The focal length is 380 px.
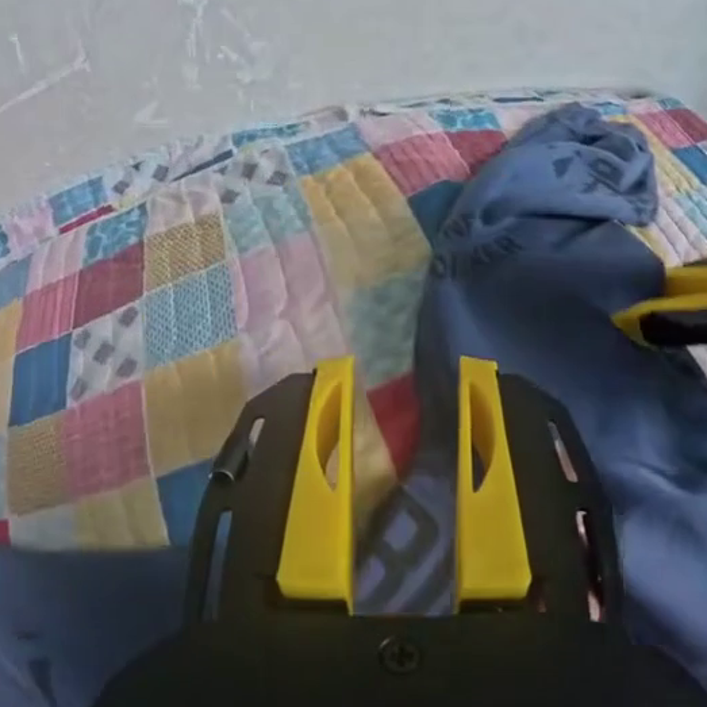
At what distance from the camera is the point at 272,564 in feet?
0.216

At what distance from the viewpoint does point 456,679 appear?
1.61 inches

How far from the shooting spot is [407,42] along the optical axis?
11.04 inches

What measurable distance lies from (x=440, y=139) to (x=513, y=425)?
285mm

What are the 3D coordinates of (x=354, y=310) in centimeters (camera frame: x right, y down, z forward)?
(0.0, -2.6, 22.6)

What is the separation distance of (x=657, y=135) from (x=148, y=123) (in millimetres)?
529

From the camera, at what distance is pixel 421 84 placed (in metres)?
0.320

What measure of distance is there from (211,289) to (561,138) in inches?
12.46

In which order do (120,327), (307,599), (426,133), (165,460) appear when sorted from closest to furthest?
1. (307,599)
2. (165,460)
3. (120,327)
4. (426,133)

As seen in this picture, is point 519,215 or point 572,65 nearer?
point 519,215

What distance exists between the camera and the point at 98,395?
0.219m

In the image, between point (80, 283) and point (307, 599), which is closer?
point (307, 599)

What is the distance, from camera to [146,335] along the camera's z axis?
0.771 feet

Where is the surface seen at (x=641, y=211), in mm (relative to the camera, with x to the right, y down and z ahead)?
(226, -116, 234)

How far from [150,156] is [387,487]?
349 mm

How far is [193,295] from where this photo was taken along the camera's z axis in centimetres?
24.5

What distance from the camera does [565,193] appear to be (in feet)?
0.747

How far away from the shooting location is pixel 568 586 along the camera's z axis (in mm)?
54

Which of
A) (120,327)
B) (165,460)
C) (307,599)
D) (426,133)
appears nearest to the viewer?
(307,599)

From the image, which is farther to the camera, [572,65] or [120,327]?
[572,65]

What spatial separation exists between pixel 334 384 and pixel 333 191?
211 millimetres

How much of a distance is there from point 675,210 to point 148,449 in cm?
45.0

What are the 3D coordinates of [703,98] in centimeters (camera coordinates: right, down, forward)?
(55.4, -43.2, 35.9)
